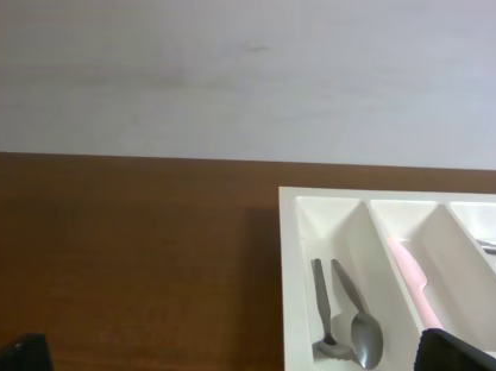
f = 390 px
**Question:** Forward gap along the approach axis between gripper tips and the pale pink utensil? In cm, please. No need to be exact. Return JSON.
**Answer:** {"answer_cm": 24}

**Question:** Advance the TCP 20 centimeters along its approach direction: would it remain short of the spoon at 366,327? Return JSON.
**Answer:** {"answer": false}

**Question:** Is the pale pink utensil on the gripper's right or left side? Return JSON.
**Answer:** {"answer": "right"}

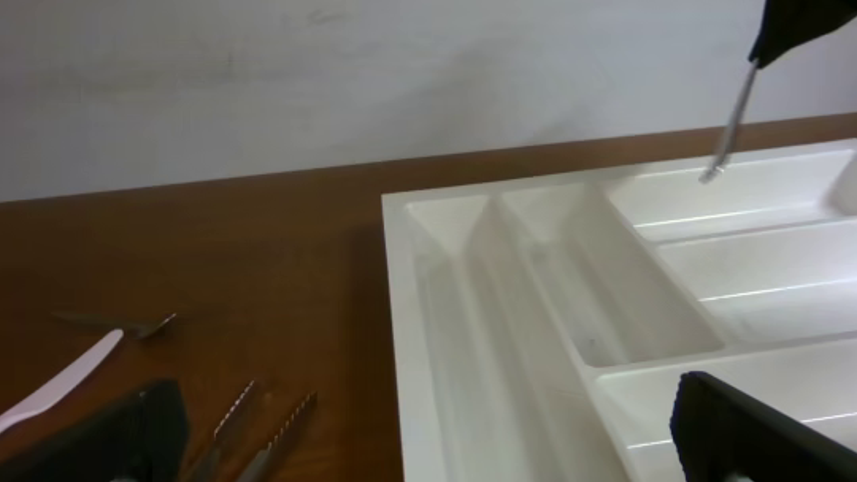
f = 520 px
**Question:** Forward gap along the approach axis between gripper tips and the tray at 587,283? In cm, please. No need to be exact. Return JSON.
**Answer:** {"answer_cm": 26}

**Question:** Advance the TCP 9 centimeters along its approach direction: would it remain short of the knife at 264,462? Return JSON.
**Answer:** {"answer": true}

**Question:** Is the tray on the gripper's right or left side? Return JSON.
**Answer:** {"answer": "right"}

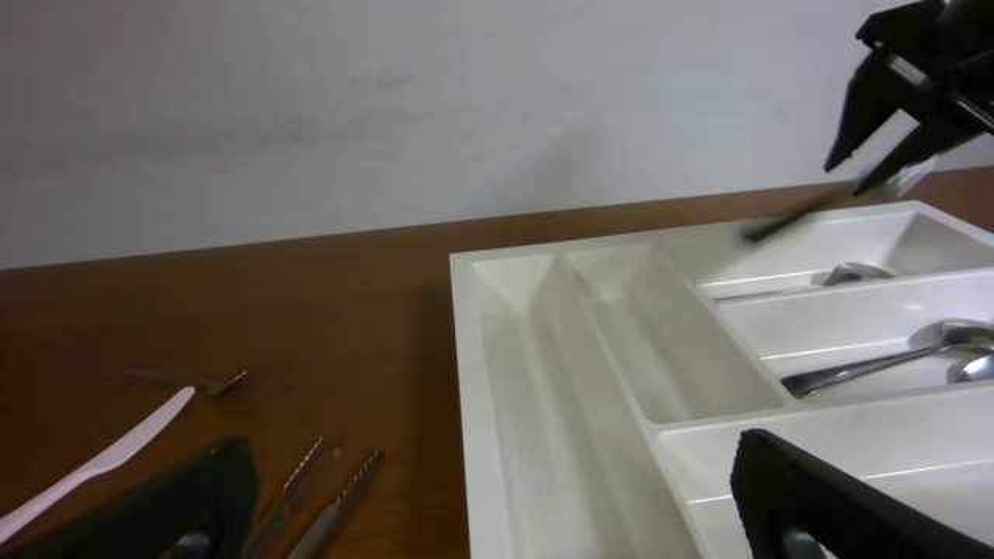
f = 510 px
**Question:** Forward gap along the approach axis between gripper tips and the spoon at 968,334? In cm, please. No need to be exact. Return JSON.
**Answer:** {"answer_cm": 24}

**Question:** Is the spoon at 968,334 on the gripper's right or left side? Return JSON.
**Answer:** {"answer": "right"}

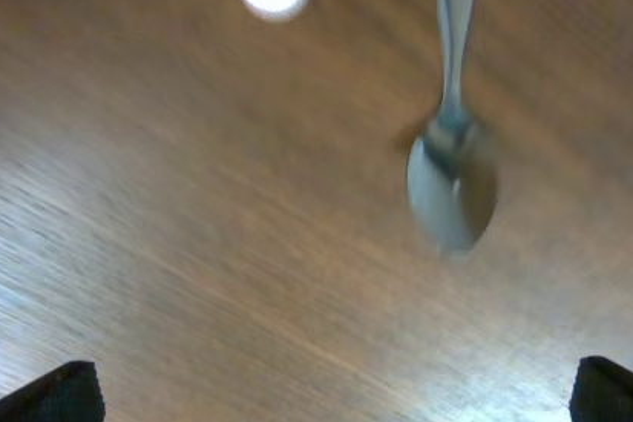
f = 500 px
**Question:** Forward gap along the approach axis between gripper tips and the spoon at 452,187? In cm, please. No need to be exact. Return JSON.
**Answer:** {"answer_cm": 8}

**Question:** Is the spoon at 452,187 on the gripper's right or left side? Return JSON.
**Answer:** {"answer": "right"}

